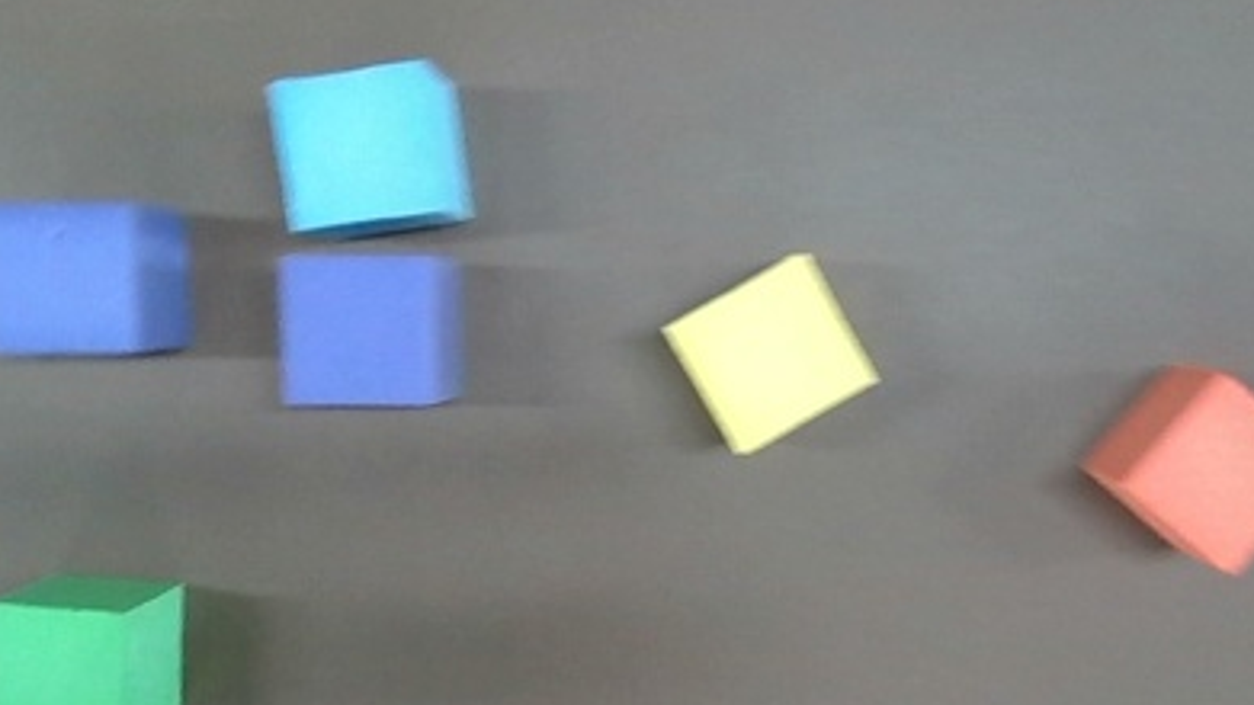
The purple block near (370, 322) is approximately 7.1 centimetres in width.
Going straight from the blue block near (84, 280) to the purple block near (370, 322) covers 11.5 centimetres.
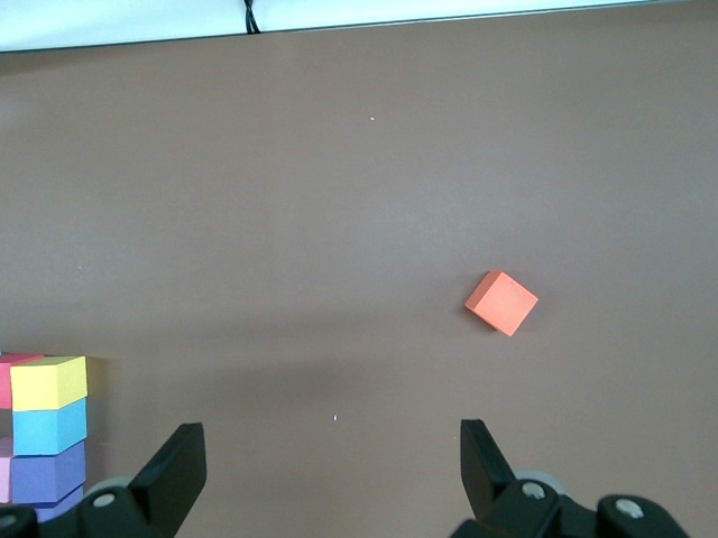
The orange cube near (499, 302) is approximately 7.1 centimetres in width.
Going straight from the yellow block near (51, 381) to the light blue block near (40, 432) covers 7.0 centimetres.
